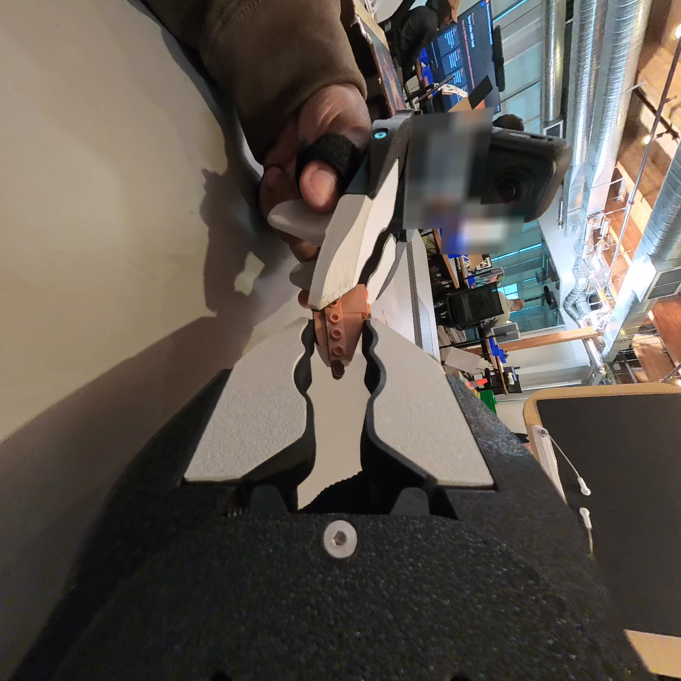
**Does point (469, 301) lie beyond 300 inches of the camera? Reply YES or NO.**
NO

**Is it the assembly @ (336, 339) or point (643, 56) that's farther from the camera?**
point (643, 56)

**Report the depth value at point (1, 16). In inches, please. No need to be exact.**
4

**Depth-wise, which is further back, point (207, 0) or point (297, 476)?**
point (207, 0)

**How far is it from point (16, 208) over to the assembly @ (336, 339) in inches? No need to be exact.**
5

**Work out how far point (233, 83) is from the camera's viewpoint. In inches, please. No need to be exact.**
7

